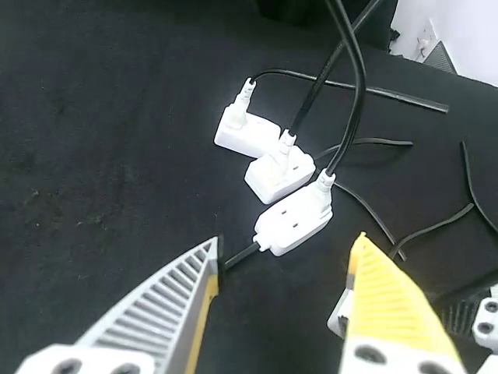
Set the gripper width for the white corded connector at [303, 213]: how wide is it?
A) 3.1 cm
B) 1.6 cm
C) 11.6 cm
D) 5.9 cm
A)
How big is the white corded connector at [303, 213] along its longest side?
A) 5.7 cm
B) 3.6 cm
A)
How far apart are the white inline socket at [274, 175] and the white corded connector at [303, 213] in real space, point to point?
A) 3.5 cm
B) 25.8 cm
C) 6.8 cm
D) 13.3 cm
A)
